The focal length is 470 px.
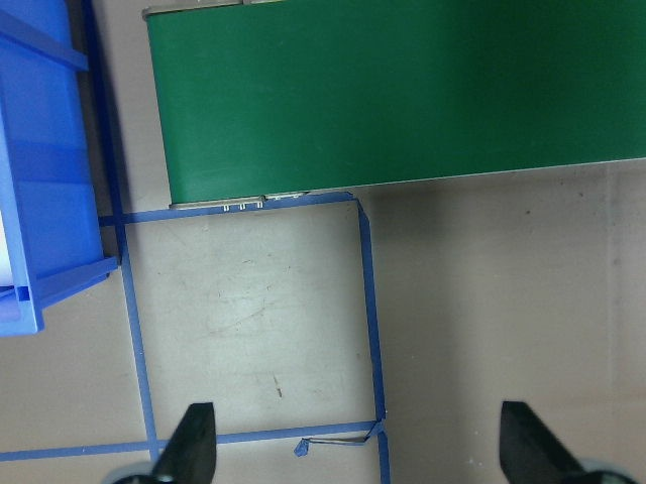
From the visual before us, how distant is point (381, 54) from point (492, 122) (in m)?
0.10

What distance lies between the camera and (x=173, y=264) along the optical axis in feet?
1.52

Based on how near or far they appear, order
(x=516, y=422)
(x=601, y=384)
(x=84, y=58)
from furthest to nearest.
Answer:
(x=601, y=384)
(x=84, y=58)
(x=516, y=422)

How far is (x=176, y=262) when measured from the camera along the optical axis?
1.524ft

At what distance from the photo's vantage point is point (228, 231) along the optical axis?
1.510 ft

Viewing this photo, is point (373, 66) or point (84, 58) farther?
point (84, 58)

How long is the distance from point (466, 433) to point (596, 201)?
26.7 cm

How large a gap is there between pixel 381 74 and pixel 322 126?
0.06 m

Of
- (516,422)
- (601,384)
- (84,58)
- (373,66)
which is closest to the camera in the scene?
(516,422)

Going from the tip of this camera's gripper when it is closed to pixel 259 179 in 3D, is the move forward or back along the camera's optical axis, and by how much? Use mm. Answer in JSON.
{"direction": "forward", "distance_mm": 228}

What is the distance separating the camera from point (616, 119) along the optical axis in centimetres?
37.9

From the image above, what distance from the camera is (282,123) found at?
382mm

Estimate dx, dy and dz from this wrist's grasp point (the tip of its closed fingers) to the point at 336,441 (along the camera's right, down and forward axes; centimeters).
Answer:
(-0.1, 14.8, 32.7)

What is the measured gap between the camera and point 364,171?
38.6 centimetres

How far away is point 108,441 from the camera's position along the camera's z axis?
1.603 feet

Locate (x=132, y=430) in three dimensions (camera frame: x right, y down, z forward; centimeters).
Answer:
(-20.1, 19.4, 48.7)

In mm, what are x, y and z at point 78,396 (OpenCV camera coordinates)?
(-255, 158, 482)

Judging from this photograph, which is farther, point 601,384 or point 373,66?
point 601,384

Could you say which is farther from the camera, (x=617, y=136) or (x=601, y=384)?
(x=601, y=384)

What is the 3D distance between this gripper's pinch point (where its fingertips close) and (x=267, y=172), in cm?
26.2

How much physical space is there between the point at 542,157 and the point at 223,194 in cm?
26.4

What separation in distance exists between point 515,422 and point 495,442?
0.40m

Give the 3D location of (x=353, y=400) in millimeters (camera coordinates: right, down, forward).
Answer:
(29, 162, 482)

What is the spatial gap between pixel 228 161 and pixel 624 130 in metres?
0.32

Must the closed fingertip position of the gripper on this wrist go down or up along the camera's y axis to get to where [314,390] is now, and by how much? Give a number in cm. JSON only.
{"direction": "down", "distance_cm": 9.4}

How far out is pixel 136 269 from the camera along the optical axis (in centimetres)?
46.6

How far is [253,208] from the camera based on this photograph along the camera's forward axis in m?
0.46
